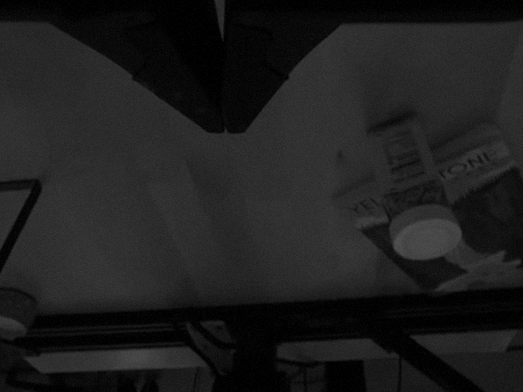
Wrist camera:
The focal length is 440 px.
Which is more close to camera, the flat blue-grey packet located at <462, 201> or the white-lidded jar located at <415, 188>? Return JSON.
{"value": "white-lidded jar"}
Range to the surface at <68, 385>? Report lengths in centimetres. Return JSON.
{"value_cm": 271.4}
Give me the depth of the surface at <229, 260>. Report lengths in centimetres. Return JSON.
{"value_cm": 50.0}
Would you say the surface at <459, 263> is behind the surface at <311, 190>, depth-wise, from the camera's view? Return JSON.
{"value": true}
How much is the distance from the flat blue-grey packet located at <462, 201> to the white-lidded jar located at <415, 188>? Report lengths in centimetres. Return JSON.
{"value_cm": 13.8}
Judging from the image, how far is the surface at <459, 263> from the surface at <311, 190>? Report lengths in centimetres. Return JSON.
{"value_cm": 20.1}
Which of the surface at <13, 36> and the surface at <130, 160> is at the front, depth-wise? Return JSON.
{"value": "surface at <13, 36>"}
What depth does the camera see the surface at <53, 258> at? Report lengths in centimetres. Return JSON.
{"value_cm": 50.0}
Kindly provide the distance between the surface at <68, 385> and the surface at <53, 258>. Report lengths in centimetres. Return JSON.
{"value_cm": 264.4}
